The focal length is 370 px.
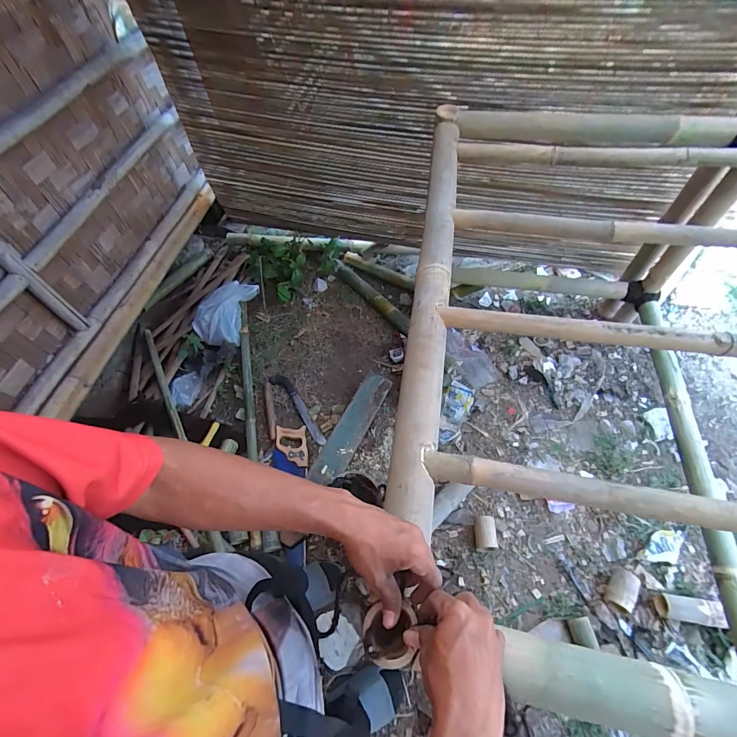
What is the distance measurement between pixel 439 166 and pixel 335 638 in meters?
1.371

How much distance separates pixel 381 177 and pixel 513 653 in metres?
1.571

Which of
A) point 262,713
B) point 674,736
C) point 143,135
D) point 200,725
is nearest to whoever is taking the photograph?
point 200,725

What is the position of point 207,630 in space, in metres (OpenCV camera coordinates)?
(-0.145, 0.235, 0.333)

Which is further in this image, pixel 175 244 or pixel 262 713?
pixel 175 244

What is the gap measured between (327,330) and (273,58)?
1058 millimetres

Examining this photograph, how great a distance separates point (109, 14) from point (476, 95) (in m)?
1.318

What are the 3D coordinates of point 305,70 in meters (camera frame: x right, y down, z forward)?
(-0.236, -1.120, 1.396)

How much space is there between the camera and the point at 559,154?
1.002 m

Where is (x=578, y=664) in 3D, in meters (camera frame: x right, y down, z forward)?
(0.229, 0.323, 0.405)

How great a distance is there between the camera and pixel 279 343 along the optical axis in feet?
5.864

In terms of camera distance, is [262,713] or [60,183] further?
[60,183]

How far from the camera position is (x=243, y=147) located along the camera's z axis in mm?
1636

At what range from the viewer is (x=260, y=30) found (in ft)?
4.337

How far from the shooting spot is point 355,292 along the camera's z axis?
1.925 metres

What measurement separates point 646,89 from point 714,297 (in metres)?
1.184

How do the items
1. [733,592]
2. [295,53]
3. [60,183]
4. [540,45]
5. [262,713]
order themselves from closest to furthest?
[262,713], [733,592], [540,45], [60,183], [295,53]

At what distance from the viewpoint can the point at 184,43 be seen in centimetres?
134.5

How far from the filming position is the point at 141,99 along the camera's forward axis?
1.522 metres

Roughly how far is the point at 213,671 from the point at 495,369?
1.558 m

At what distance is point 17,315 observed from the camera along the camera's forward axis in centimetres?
110.6

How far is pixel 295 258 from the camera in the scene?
187.0 centimetres

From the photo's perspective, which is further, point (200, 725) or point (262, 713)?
point (262, 713)
